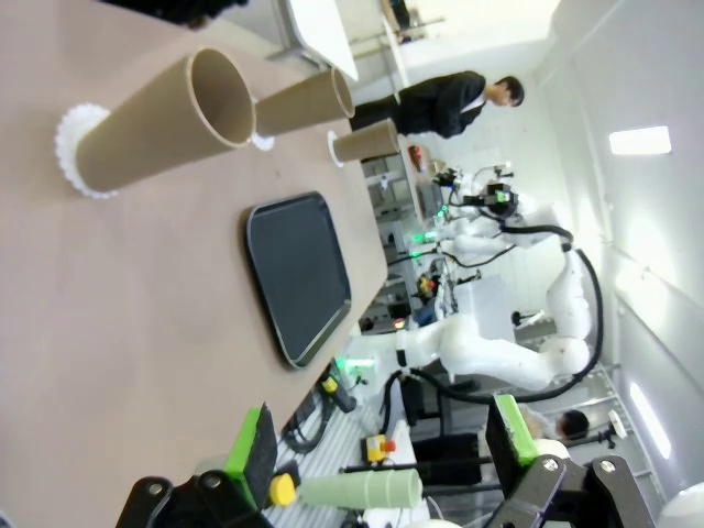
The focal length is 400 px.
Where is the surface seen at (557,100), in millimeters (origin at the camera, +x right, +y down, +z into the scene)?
(2526, -2089, 4178)

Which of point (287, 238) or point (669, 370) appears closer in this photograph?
point (287, 238)

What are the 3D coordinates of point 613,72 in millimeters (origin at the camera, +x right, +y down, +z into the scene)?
(2304, -1749, 2683)

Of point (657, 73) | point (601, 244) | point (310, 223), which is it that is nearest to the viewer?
point (310, 223)

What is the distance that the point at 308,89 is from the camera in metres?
0.58

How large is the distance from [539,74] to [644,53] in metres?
2.45

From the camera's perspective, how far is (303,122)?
615 millimetres

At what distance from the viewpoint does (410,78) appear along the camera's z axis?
397.5cm

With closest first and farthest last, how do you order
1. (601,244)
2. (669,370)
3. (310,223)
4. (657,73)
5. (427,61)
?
1. (310,223)
2. (657,73)
3. (669,370)
4. (427,61)
5. (601,244)

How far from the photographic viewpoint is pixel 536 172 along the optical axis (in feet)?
15.51

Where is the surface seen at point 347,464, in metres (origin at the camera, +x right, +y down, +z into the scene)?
(-0.014, 0.545, 1.034)

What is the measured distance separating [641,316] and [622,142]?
1717mm

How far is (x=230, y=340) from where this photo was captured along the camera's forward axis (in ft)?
1.57

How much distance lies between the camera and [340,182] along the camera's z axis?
1.00 m

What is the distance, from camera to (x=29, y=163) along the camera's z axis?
0.811 ft

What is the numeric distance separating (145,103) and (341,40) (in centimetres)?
137.5

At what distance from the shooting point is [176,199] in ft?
1.41

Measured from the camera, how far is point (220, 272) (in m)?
0.49

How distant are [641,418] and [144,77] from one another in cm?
485.3

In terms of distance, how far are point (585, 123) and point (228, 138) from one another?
438.1cm

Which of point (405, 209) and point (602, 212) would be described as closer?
point (405, 209)

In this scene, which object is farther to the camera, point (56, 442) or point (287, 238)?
point (287, 238)

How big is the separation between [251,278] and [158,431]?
0.859 ft
